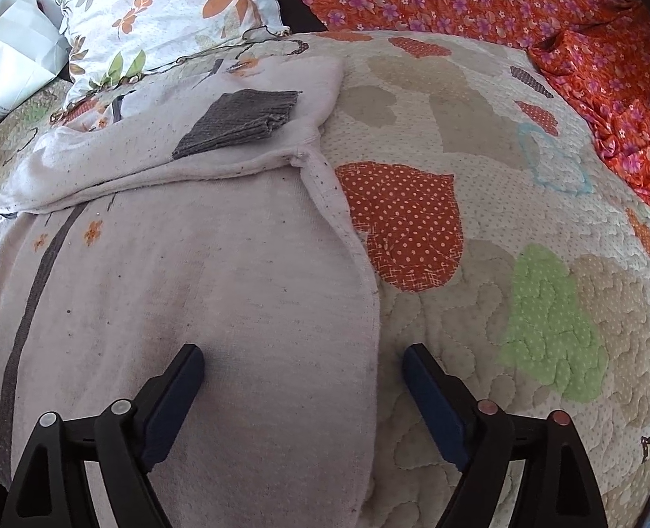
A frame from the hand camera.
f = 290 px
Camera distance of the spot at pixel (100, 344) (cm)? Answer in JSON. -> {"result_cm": 10.8}
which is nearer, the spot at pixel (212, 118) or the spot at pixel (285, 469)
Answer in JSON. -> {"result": "spot at pixel (285, 469)"}
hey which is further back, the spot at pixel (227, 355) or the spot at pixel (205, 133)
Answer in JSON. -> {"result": "spot at pixel (205, 133)"}
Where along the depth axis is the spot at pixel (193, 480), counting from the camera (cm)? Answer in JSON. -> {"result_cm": 8.2}
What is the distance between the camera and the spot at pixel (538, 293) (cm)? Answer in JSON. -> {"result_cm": 12.5}
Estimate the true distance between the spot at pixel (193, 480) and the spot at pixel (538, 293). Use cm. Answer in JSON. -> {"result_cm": 18.7}
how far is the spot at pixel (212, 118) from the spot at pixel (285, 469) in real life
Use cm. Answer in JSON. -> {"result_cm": 21.5}
